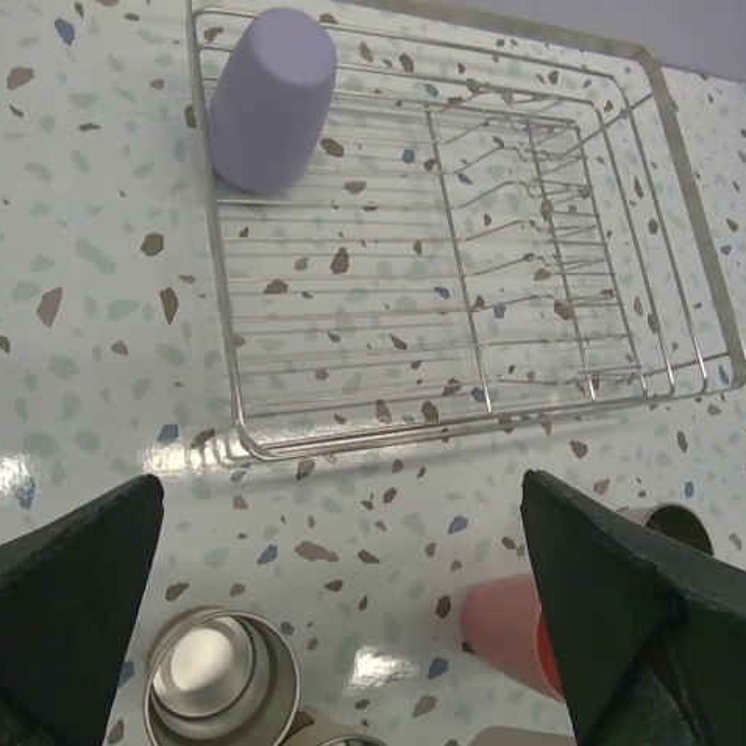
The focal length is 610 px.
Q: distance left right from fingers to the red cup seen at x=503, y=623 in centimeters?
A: The lateral shift required before the jaws line up with the red cup seen at x=503, y=623 is 9.0 cm to the right.
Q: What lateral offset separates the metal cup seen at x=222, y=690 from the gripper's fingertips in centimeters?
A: With respect to the gripper tips, the lateral displacement of the metal cup seen at x=222, y=690 is 8.5 cm to the left.
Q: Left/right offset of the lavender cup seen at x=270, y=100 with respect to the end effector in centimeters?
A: The left/right gap between the gripper fingers and the lavender cup seen at x=270, y=100 measures 5.2 cm to the left.
